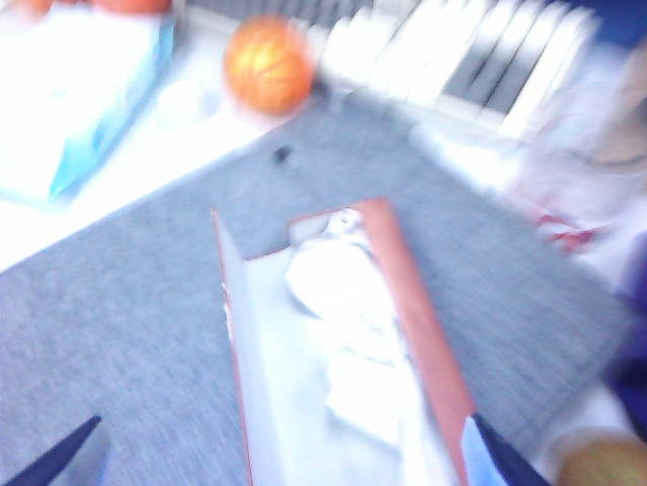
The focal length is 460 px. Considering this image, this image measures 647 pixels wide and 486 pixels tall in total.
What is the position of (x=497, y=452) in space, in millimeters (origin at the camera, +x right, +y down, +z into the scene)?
(31, 38, 84)

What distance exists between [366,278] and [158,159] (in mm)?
232

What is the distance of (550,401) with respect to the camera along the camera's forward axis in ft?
0.773

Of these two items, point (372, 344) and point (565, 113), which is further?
point (565, 113)

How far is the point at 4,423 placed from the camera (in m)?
0.257

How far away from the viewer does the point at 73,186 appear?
15.11 inches

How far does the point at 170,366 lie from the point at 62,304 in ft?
0.292

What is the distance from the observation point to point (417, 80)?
0.383 metres

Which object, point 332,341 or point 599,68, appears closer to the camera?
point 332,341

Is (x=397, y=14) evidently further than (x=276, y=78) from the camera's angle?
Yes

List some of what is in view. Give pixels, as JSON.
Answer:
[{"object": "glasses case", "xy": [336, 346]}]

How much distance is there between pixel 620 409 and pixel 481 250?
0.111m

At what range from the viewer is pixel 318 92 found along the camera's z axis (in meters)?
0.404

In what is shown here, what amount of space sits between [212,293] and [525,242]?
7.73 inches

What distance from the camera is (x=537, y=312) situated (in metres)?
0.260

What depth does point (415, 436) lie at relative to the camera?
221mm

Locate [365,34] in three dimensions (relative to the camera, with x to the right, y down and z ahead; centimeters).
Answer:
(3.8, -18.6, 41.5)

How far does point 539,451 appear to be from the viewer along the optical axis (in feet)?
0.759
